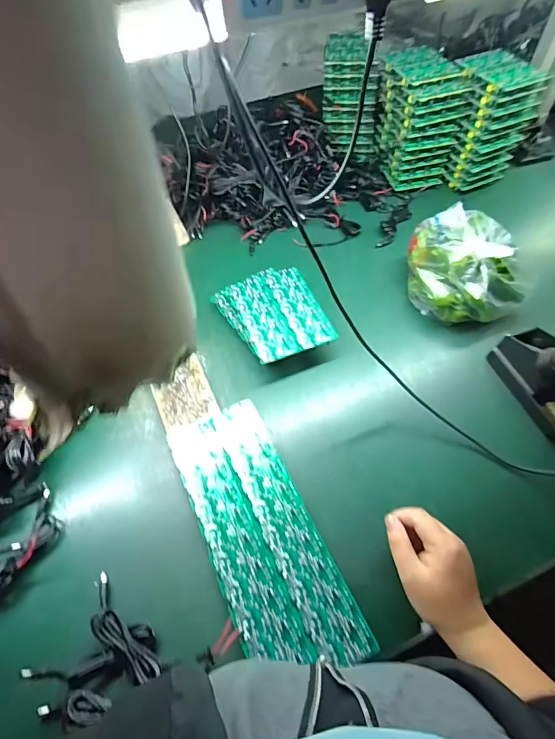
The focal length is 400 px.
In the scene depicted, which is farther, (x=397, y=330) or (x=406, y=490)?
(x=397, y=330)

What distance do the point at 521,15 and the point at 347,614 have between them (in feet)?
5.047

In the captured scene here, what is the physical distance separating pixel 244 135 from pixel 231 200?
0.420ft

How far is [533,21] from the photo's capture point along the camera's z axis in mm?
1076

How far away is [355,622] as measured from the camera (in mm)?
432

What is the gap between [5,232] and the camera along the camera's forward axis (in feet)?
0.464

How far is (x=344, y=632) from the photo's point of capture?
1.403 feet

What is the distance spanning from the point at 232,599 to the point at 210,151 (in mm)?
776

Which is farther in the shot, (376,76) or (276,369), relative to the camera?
(376,76)

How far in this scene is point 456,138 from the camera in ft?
2.688

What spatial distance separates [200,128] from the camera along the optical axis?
780mm

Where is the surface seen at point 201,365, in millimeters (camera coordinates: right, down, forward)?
(-119, -6, 630)

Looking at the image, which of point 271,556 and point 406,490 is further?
point 406,490

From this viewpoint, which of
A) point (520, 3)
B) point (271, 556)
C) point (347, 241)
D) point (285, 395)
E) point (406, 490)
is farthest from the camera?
point (520, 3)

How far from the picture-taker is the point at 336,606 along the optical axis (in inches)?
17.38

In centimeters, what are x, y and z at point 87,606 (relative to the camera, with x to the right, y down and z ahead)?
(-22.4, 28.0, 47.3)

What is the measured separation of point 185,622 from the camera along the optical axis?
1.483 feet

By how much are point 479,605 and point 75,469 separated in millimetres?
524

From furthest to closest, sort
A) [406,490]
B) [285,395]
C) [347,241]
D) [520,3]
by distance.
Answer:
[520,3] > [347,241] > [285,395] > [406,490]

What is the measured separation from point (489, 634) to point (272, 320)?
47.0 cm

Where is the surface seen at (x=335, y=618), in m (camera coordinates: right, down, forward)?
(0.063, 0.270, 0.435)

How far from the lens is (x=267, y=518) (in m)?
0.493

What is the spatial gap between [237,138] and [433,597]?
2.713 feet
